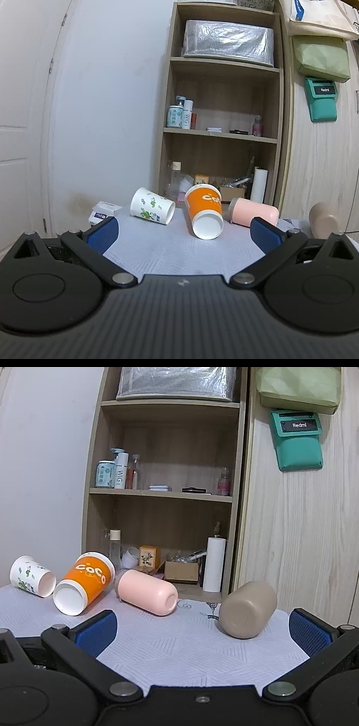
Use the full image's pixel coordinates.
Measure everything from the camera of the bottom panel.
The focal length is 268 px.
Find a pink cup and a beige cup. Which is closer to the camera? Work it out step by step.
Pink cup: at (148, 593), depth: about 44.5 cm
Beige cup: at (247, 610), depth: about 37.8 cm
Comparison: 37.8 < 44.5
Answer: beige cup
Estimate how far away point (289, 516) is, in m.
0.711
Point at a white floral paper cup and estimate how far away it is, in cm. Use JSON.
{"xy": [32, 576], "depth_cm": 42.2}
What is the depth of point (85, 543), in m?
0.819
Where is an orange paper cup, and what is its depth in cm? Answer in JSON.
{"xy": [84, 582], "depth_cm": 40.7}
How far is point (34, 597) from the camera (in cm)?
42.9
